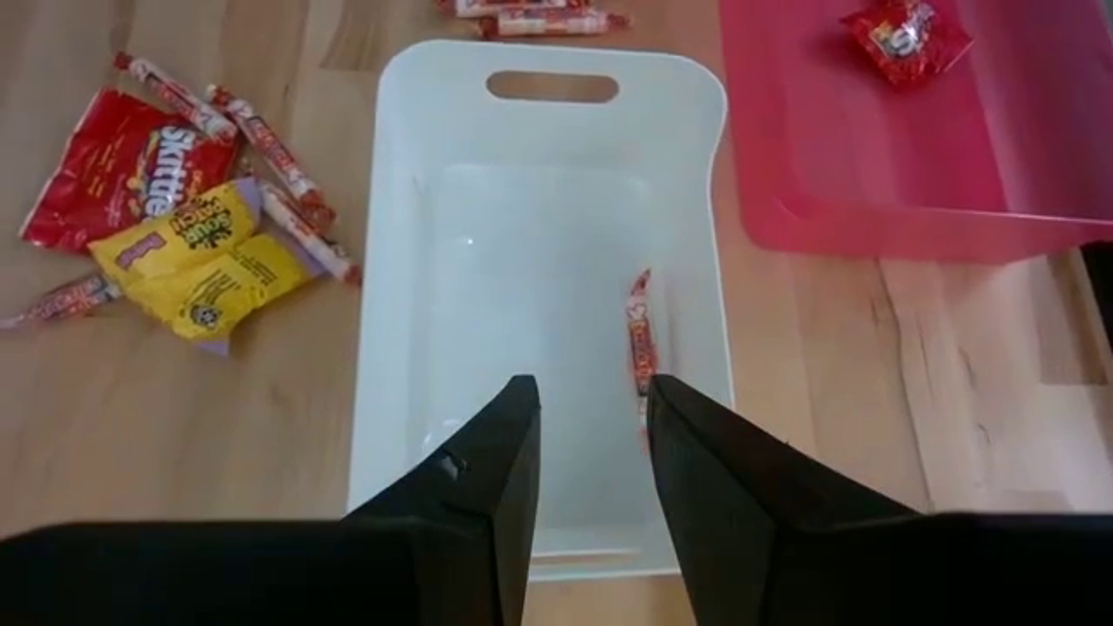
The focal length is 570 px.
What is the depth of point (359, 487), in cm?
17.1
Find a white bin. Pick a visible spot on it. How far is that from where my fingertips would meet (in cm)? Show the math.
Where the fingertips would meet: at (608, 407), depth ~ 10.9 cm
White bin: at (418, 261), depth ~ 27.1 cm
Forward = object depth - fingertip depth = 27.1 - 10.9 = 16.2 cm
Right of the fingertips ~ -7.5 cm
Down from the fingertips ~ -4.2 cm
Total distance = sqrt(forward**2 + right**2 + down**2) = sqrt(16.2**2 + (-7.5)**2 + (-4.2)**2) = 18.3 cm
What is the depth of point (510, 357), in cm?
26.5
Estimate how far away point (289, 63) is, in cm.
30.1
